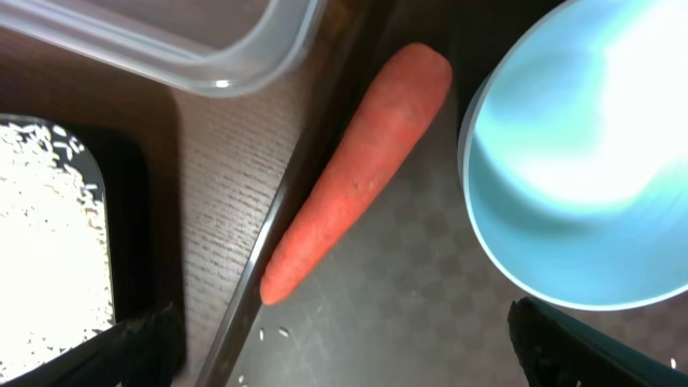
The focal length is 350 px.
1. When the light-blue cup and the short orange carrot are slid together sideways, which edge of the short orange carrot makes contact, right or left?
Right.
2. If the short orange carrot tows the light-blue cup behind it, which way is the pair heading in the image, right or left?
Left.
